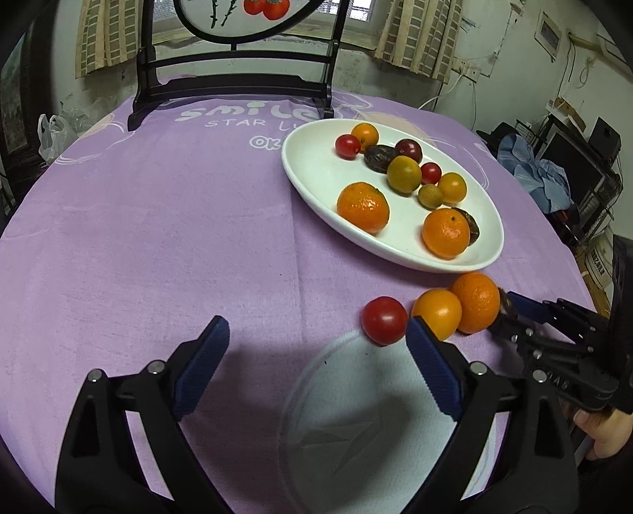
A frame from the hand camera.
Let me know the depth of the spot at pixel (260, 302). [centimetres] 15.1 centimetres
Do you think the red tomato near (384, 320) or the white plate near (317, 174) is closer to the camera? the red tomato
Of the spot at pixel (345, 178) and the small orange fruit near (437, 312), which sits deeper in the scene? the spot at pixel (345, 178)
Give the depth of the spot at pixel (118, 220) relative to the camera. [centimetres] 16.4 centimetres
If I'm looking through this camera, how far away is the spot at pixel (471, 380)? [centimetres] 6.3 centimetres
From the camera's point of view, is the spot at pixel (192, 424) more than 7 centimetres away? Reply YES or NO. YES
